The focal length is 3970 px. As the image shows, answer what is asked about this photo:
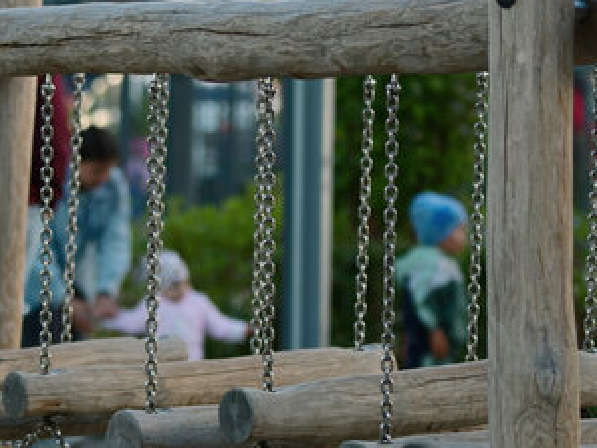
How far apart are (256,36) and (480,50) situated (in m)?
0.93

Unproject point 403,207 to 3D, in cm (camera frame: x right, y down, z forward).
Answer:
(49, -8, 1867)

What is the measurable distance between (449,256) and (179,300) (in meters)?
1.29

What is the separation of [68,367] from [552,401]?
9.88 ft

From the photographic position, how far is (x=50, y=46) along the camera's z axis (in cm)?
944

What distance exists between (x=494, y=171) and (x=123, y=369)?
237 cm

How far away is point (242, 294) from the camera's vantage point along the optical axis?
61.5 ft

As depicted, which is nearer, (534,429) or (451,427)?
(534,429)

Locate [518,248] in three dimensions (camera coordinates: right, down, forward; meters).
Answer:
(0.40, 0.04, 7.16)

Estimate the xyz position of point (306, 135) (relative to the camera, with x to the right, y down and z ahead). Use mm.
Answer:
(31, -345, 15532)

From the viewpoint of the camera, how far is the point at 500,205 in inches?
285

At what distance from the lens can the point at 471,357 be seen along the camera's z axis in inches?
351

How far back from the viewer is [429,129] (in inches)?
736

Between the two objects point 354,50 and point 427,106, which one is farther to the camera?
point 427,106

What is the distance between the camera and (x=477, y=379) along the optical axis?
28.2ft

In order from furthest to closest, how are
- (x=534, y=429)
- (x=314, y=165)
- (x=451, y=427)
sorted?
(x=314, y=165), (x=451, y=427), (x=534, y=429)

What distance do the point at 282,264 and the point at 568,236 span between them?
28.1 ft

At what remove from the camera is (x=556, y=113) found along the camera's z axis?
283 inches

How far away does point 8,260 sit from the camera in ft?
35.2

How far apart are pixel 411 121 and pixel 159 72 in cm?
962

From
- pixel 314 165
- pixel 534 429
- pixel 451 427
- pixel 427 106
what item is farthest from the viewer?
pixel 427 106

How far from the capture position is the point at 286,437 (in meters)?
8.28

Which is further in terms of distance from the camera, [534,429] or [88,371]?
[88,371]
